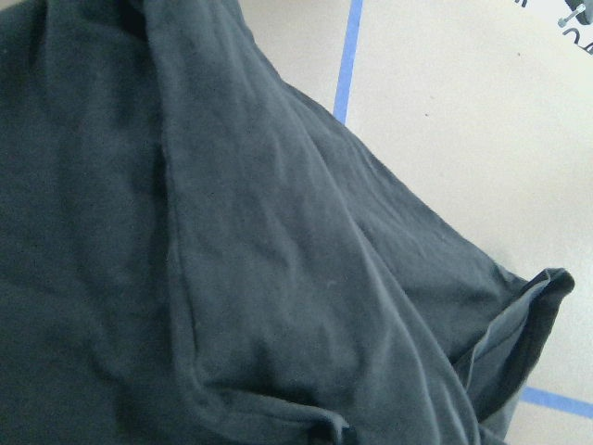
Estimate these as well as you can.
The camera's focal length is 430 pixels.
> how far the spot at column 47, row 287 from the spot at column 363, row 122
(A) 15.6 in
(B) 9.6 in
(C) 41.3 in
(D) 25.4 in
(B)
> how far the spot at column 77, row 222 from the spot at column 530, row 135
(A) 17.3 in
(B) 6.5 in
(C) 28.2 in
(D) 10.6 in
(A)
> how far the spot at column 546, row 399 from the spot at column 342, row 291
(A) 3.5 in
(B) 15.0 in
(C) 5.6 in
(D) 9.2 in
(D)
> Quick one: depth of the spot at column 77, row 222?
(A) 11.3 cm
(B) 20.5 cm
(B)
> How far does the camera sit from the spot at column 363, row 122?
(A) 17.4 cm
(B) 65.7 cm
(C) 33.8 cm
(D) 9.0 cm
(C)
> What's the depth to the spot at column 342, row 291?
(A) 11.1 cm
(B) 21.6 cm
(B)
